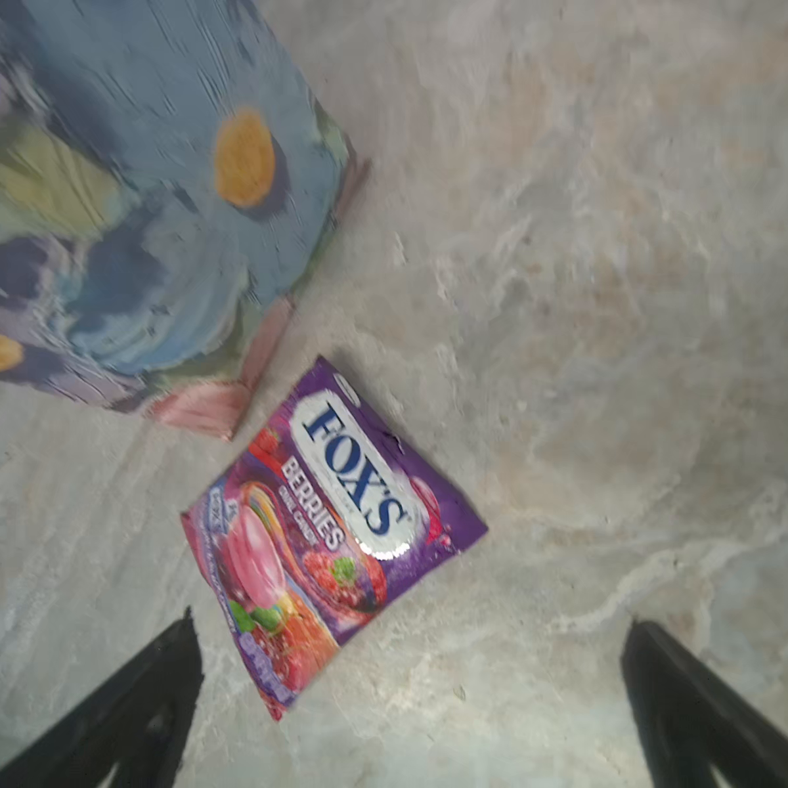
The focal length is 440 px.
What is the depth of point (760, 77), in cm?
22.1
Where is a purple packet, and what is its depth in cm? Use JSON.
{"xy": [327, 518], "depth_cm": 23.2}
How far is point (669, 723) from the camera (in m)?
0.082
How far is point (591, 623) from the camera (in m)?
0.207
